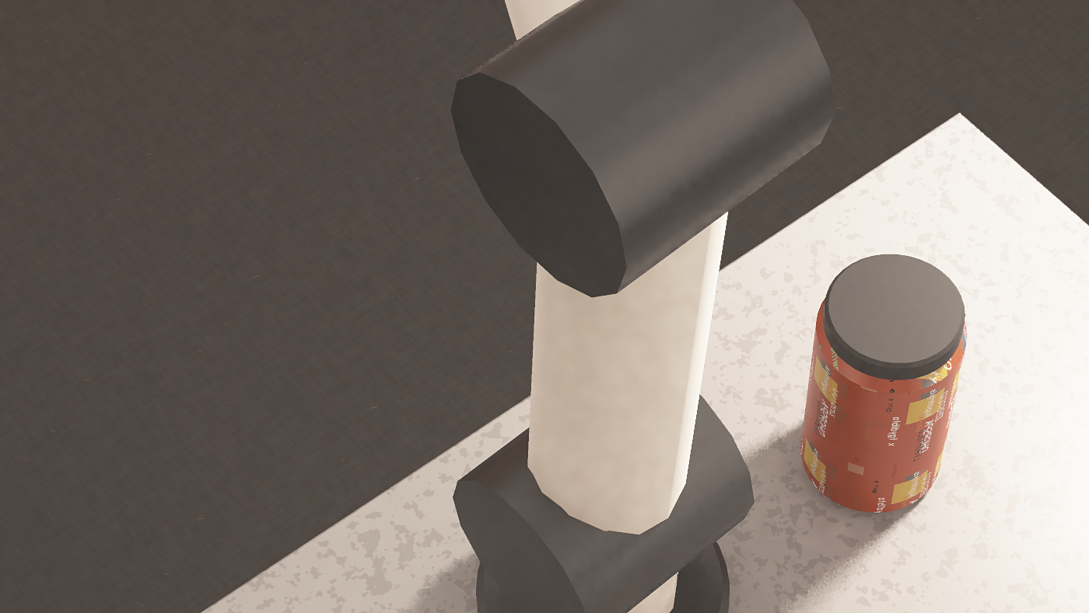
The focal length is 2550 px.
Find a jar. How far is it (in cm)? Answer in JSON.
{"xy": [883, 382], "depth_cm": 133.3}
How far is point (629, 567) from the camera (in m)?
1.26
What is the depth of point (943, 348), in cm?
132.5
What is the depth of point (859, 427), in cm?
136.7
